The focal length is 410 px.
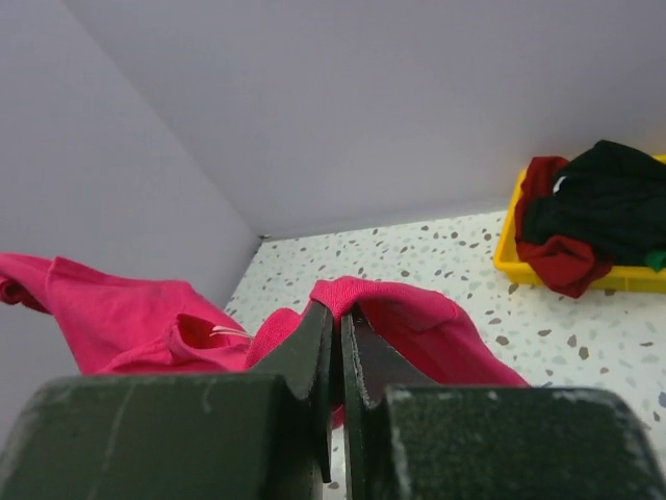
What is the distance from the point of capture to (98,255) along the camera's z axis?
0.856 m

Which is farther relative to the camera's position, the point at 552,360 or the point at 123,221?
the point at 123,221

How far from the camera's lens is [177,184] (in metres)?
1.029

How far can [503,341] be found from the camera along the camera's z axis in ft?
2.096

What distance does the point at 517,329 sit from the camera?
25.17 inches

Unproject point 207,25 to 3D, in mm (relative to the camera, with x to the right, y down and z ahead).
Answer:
(-252, -434, 762)

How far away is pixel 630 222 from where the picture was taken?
1.776ft

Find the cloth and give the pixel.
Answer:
[416,319]

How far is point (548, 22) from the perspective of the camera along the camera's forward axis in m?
0.583

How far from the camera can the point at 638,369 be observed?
1.717ft

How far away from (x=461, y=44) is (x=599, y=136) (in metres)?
0.282

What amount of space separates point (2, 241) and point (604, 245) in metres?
0.967

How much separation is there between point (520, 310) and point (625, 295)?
0.146 m

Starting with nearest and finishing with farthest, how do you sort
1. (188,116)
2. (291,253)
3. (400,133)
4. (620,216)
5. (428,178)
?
(620,216) → (400,133) → (428,178) → (188,116) → (291,253)

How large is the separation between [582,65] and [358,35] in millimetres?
353

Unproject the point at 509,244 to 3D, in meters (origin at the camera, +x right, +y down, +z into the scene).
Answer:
(0.289, -0.021, 0.701)

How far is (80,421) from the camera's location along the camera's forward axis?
0.104 feet

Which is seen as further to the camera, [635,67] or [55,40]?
[55,40]
